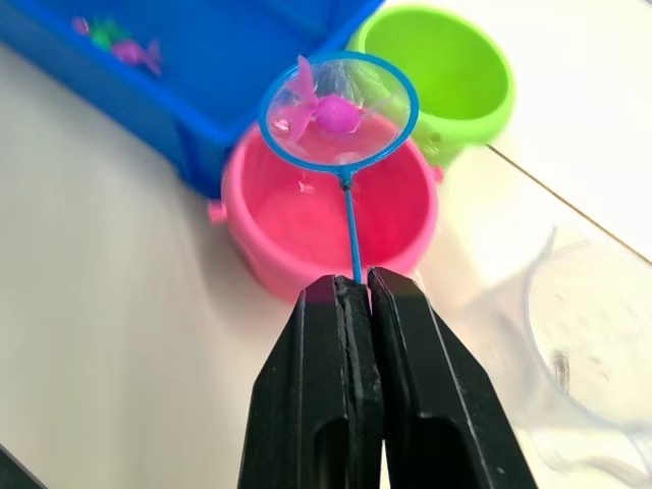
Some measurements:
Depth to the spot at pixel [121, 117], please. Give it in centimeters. Around 27 centimeters
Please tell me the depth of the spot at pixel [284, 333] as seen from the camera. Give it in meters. Around 0.07 meters
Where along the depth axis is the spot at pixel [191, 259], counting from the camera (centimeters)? Around 25 centimeters
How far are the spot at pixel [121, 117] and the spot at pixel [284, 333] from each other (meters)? Around 0.26 meters
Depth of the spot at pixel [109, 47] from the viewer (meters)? Around 0.29 meters
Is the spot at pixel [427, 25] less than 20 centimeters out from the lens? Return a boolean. False
